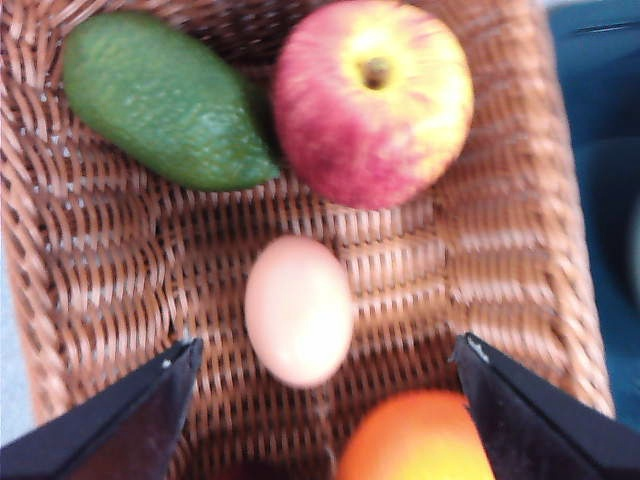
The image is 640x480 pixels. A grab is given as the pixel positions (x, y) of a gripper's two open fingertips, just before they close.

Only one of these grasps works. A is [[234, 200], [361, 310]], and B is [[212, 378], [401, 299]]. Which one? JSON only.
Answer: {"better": "B", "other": "blocked"}

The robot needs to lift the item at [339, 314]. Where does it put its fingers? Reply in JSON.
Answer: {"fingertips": [[226, 302], [370, 304]]}

